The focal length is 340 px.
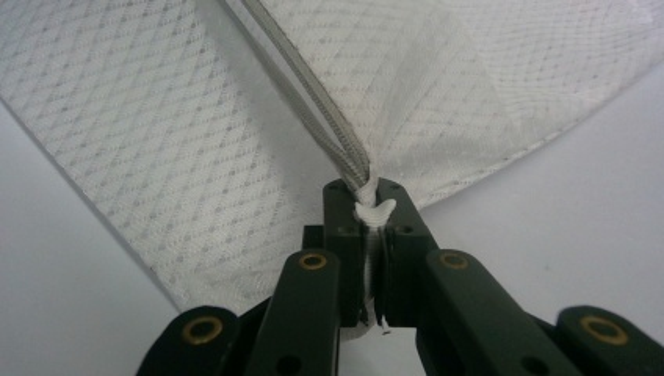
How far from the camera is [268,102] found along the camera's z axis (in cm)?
13.1

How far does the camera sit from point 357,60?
0.514 ft

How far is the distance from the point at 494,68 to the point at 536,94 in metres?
0.025

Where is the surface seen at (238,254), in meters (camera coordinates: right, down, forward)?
(-0.028, 0.020, 0.102)

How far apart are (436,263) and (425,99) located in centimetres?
10.0

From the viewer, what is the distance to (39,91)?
0.457ft

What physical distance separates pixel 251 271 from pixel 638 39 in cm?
24.4

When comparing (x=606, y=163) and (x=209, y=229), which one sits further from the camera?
(x=606, y=163)

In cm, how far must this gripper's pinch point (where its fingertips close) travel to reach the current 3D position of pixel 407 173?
2.9

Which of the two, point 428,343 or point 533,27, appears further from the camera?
point 533,27

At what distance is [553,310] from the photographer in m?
0.132

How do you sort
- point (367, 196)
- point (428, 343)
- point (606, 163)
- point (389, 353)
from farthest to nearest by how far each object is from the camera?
point (606, 163) > point (389, 353) > point (367, 196) > point (428, 343)

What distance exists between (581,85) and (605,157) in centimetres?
4.1

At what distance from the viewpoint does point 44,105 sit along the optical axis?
0.451 ft

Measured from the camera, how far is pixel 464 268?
2.64 inches

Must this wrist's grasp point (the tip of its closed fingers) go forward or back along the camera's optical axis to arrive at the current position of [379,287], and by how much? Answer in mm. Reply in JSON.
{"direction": "back", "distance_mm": 33}

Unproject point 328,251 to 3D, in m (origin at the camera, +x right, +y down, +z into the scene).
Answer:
(-0.001, 0.014, 0.073)

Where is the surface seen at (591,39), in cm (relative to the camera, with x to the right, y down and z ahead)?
(14.7, -8.3, 19.1)

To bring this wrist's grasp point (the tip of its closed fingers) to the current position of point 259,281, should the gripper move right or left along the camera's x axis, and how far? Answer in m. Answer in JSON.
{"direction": "left", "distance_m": 0.030}

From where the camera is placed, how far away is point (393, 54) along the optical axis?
0.162 m

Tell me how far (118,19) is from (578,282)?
0.222 metres

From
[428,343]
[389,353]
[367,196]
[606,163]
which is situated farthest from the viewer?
[606,163]

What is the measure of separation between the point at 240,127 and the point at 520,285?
0.126m

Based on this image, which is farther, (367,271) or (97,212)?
(97,212)

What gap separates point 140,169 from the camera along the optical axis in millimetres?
112

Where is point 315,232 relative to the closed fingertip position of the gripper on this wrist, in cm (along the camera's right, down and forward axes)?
(-1.3, 0.5, -2.8)

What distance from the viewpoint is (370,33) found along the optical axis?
6.56 inches
